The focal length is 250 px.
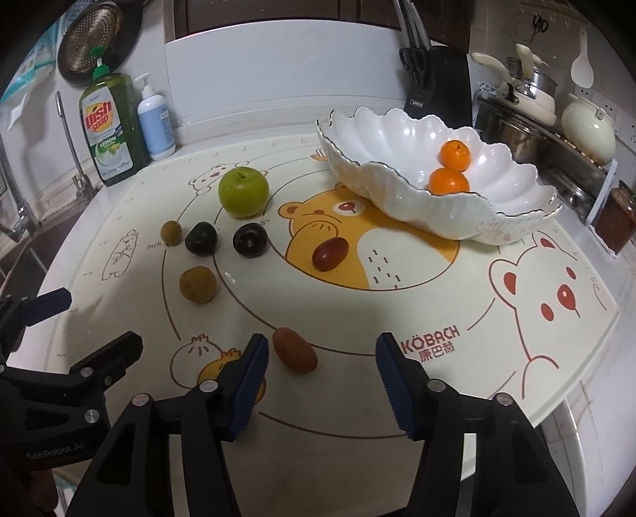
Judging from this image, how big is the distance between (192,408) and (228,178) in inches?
7.60

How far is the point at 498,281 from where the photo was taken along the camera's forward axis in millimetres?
173

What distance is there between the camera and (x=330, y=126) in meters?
0.26

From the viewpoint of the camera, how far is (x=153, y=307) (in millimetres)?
158

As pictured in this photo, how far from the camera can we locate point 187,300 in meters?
0.16

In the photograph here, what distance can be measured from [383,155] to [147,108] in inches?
16.82

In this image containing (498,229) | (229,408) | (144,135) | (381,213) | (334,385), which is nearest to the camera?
(229,408)

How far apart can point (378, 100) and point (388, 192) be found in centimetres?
45.7

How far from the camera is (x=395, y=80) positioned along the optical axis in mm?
445

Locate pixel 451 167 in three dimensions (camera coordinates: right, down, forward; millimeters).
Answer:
(191, -134, 300)

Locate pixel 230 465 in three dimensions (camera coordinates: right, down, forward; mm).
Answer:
(-47, 107, 88)

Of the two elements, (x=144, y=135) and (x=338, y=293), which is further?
(x=144, y=135)

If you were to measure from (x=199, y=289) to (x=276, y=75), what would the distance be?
1.544ft

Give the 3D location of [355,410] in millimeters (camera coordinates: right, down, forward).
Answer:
(20, 81, 112)

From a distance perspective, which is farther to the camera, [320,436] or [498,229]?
[498,229]

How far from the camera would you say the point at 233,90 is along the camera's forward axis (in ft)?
1.31

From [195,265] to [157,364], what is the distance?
9.0 cm

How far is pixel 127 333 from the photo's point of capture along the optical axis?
10.2cm

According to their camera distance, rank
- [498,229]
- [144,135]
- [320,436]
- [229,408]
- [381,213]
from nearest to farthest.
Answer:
[229,408]
[320,436]
[498,229]
[381,213]
[144,135]

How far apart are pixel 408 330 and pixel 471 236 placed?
3.70 inches

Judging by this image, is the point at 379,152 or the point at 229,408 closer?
the point at 229,408

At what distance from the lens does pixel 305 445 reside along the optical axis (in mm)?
99

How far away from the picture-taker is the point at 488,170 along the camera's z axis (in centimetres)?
27.8
